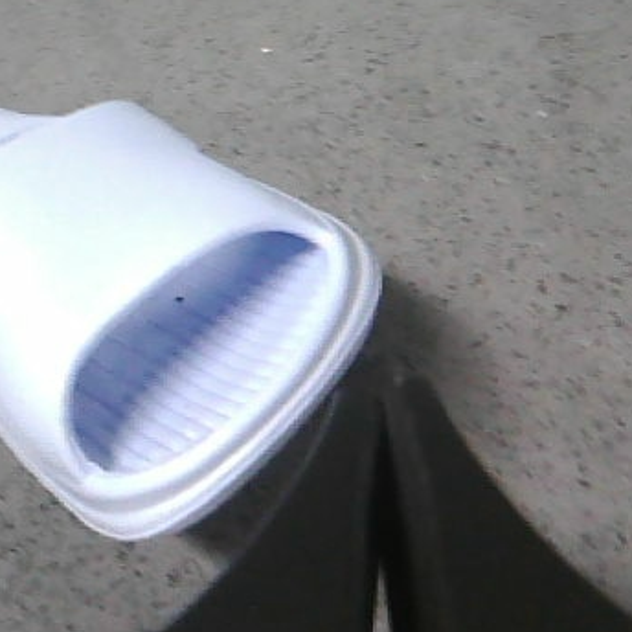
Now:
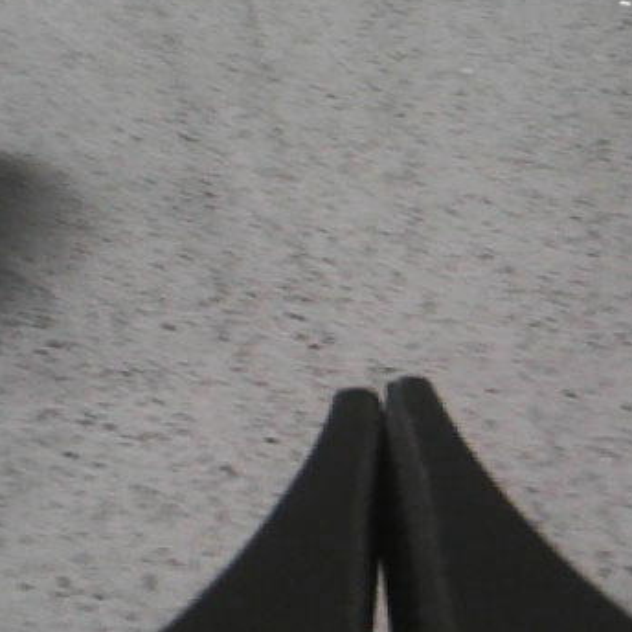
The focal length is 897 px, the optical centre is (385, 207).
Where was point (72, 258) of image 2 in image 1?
hidden
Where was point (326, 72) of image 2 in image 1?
out of view
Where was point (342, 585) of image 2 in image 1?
on the gripper
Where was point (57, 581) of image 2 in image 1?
out of view
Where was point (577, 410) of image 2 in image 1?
out of view
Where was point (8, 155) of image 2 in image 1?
[422, 297]
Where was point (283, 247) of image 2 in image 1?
out of view
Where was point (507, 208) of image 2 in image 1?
out of view
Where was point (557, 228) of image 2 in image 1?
out of view
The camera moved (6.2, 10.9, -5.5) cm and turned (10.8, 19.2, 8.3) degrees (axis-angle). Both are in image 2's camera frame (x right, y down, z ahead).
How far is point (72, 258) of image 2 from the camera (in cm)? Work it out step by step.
Match in image 1: hidden, so can't triangulate
Estimated depth ≈ 28.2 cm
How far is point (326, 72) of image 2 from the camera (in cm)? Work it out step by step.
Match in image 1: out of view, so can't triangulate
Estimated depth ≈ 35.0 cm
